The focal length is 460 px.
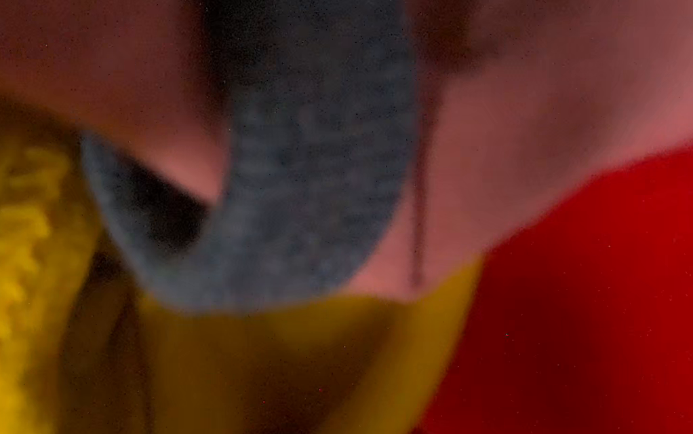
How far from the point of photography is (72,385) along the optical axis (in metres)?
0.07

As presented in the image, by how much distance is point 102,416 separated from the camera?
0.07 m

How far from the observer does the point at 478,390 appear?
84mm

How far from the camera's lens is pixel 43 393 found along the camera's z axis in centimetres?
5.5
